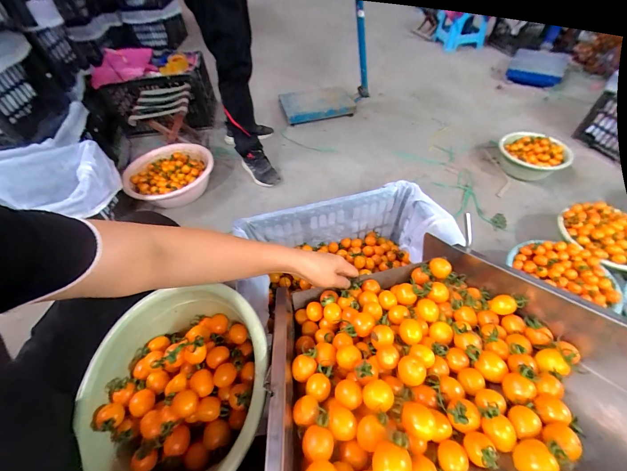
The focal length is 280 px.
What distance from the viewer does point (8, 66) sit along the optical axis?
968 millimetres

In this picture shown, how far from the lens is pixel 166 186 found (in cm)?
114.1

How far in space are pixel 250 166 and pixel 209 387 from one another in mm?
1027

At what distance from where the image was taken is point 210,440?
14.04 inches

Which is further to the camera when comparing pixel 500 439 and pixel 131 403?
pixel 131 403

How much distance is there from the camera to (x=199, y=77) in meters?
1.659

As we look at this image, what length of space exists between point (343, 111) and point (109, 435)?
161.2 cm

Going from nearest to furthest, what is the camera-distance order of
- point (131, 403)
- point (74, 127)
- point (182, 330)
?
point (131, 403) < point (182, 330) < point (74, 127)

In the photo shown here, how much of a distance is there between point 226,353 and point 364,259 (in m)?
0.460

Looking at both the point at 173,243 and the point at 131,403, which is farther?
the point at 131,403

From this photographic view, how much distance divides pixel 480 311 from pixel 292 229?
48.8cm

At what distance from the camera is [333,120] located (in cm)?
163.8

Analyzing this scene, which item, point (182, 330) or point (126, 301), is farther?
point (182, 330)

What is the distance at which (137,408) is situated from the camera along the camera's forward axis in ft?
1.247

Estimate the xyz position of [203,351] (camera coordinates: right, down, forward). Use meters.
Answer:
(-0.156, 0.166, 0.398)

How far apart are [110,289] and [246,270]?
155 millimetres

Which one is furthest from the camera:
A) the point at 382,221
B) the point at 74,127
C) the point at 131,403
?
the point at 74,127

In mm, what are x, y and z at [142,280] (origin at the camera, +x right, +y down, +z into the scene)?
(-203, 53, 333)

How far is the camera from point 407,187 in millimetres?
744

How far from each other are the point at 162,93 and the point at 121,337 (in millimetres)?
1428

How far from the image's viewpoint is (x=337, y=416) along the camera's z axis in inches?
11.60

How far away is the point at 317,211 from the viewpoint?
74.1 centimetres

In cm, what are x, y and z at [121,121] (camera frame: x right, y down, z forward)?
(-101.5, -60.3, 147.7)
